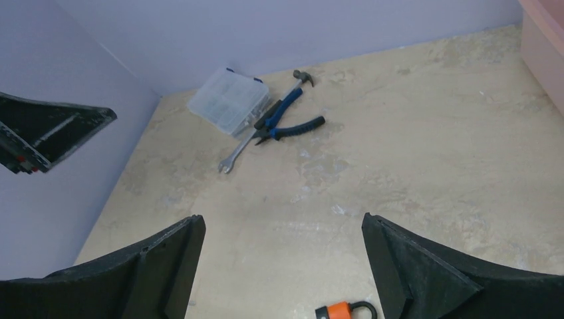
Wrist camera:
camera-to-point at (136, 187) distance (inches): 28
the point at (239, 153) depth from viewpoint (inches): 24
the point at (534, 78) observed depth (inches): 16
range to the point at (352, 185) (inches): 18
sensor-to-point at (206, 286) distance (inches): 19
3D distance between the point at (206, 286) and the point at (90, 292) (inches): 18
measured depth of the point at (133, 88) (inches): 33
